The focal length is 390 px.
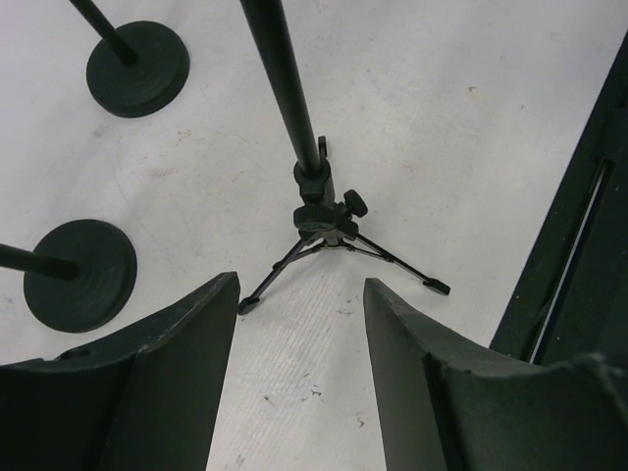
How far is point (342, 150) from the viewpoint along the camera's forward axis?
37.4cm

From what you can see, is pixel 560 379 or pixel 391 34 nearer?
pixel 560 379

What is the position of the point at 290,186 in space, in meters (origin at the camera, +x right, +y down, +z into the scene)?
(-0.020, -0.051, 0.372)

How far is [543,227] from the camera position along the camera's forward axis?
335 mm

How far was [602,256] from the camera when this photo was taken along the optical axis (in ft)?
1.05

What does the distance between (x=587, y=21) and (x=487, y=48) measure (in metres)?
0.10

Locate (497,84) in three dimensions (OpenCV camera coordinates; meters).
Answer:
(0.180, -0.150, 0.371)

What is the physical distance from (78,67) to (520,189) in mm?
493

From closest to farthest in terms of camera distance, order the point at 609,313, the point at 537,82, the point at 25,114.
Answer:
the point at 609,313, the point at 537,82, the point at 25,114

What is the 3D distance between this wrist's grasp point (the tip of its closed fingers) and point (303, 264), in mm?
202

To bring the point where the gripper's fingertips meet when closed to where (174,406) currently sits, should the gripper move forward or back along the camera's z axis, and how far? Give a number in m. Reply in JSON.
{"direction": "back", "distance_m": 0.063}

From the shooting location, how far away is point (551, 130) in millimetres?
353

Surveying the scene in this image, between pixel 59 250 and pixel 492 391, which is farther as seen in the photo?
pixel 59 250

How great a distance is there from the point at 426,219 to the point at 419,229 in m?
0.01

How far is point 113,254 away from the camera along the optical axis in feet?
1.19

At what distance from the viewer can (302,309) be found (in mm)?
341

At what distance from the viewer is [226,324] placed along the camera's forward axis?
0.13 m

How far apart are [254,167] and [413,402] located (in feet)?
1.09

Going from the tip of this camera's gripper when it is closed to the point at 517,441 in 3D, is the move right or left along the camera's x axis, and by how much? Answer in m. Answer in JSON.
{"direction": "right", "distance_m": 0.029}

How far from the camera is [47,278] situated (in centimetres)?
36.1

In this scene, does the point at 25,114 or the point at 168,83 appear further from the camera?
the point at 25,114

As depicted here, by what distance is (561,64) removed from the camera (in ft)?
1.21

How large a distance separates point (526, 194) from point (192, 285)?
0.31 meters

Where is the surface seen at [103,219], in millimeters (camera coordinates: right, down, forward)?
(-212, -21, 389)

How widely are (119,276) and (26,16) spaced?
0.37 m

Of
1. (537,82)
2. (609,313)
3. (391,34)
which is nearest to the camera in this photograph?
(609,313)

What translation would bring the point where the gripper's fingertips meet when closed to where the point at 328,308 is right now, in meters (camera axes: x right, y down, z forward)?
(0.019, 0.043, 0.189)
